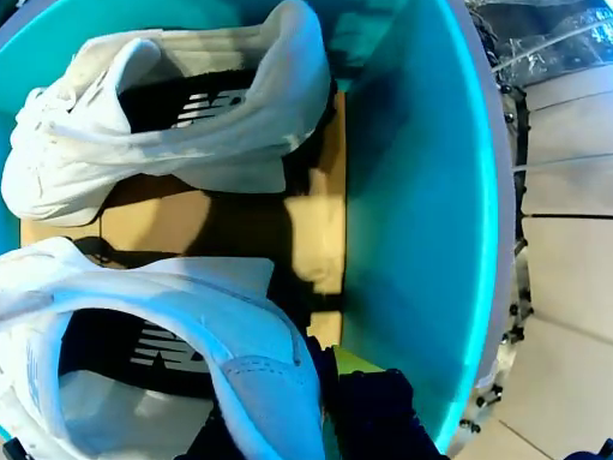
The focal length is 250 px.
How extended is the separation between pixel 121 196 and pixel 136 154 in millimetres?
109

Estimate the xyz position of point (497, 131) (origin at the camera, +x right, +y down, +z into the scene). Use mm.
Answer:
(241, -132, 239)

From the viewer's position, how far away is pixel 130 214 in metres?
0.171

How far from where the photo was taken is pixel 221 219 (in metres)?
0.184

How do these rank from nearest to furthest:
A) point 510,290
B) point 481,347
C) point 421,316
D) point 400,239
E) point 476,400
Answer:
point 481,347, point 421,316, point 400,239, point 510,290, point 476,400

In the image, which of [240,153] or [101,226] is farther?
[101,226]

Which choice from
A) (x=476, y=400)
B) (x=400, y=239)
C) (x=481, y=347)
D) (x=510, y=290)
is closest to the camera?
(x=481, y=347)

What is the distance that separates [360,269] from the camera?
167 mm

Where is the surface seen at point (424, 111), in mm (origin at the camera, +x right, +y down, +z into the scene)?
(51, -53, 95)

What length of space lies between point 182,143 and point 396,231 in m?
0.110

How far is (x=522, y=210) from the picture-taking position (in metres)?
1.068

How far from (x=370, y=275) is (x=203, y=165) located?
0.403 ft

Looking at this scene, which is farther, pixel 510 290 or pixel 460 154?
pixel 510 290

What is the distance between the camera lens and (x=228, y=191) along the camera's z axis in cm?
18.1

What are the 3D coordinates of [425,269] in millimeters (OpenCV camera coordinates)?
(50, 16, 97)

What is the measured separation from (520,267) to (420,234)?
173.0 cm

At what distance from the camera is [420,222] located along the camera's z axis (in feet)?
0.336

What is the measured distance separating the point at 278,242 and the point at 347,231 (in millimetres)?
53

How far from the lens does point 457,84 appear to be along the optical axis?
0.232ft

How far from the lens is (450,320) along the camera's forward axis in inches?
3.06

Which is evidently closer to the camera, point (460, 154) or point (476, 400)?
point (460, 154)

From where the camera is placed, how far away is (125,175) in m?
0.109
